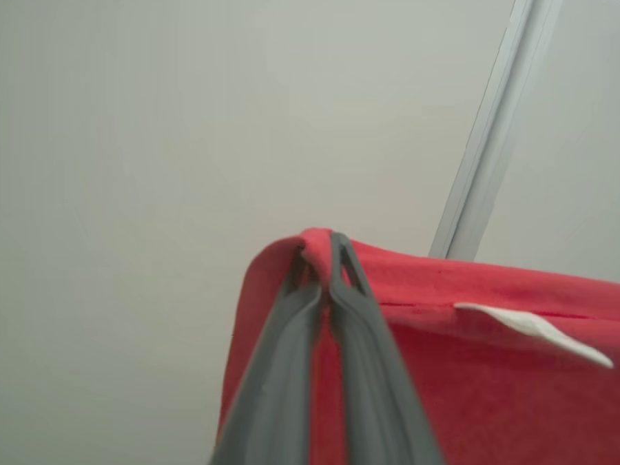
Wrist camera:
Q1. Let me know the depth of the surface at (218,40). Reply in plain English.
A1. It's about 39.4 cm away.

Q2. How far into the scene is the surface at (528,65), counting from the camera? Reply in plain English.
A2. 44.4 cm from the camera.

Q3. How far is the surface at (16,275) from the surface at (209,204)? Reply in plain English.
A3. Best guess: 22.7 cm.

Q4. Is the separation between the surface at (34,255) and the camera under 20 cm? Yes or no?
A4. No.

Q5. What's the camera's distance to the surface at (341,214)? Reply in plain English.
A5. It's roughly 43.7 cm from the lens.

